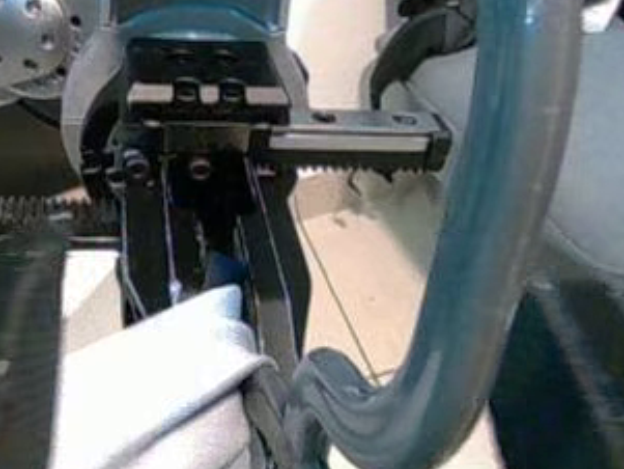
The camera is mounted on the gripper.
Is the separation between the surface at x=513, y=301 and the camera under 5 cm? no
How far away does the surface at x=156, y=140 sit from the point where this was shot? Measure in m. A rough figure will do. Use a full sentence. The surface at x=156, y=140 appears at a camera distance of 0.18 m.
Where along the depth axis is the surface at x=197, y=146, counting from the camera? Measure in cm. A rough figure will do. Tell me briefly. The depth of the surface at x=197, y=146 is 18 cm.
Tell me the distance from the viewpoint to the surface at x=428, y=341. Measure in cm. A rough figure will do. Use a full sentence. In camera coordinates, the surface at x=428, y=341 has a depth of 8 cm.
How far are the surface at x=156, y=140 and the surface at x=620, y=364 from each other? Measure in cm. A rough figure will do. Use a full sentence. The actual distance between the surface at x=156, y=140 and the surface at x=620, y=364 is close to 12 cm.
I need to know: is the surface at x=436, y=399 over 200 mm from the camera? no
